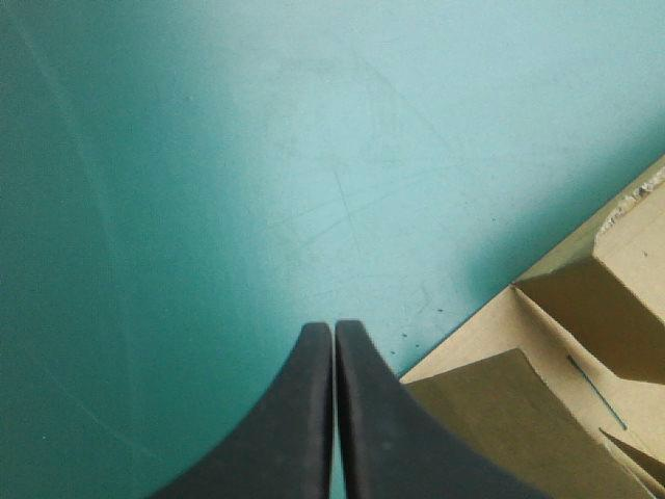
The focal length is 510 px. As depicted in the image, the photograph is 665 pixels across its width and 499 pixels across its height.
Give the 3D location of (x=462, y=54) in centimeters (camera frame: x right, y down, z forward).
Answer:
(10.1, -12.7, 38.8)

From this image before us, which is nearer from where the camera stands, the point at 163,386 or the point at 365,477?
the point at 365,477

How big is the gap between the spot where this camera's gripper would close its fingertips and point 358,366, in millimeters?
28

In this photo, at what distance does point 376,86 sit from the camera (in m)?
0.377

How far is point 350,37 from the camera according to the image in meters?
0.384

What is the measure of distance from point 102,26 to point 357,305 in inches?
10.53

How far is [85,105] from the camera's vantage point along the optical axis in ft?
1.170

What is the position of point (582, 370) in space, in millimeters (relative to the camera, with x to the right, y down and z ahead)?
(168, 97, 344)

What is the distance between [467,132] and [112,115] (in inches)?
9.84

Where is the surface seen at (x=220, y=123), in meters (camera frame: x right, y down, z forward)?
(-0.076, -0.071, 0.362)

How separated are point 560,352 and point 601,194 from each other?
117mm

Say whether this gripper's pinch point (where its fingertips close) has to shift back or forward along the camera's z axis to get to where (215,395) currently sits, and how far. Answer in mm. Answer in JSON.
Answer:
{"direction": "forward", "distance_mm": 204}

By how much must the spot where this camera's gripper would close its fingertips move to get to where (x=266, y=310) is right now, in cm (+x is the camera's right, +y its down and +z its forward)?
(-4.2, 2.5, 21.8)

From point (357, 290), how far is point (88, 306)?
173 millimetres

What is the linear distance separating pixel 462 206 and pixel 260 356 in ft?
0.566

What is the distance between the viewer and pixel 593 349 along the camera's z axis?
32.2 cm

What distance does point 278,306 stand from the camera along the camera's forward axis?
1.111 feet

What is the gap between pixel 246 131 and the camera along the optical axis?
0.362 metres

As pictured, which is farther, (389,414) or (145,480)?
(145,480)

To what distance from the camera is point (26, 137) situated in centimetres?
34.9

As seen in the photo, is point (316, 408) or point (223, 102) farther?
point (223, 102)

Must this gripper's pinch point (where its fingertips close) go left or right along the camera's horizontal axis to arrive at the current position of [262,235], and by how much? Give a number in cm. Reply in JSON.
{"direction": "left", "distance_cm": 4.6}

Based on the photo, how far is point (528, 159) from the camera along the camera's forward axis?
37.4 cm

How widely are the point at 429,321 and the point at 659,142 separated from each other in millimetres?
220

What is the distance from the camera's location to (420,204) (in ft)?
1.186
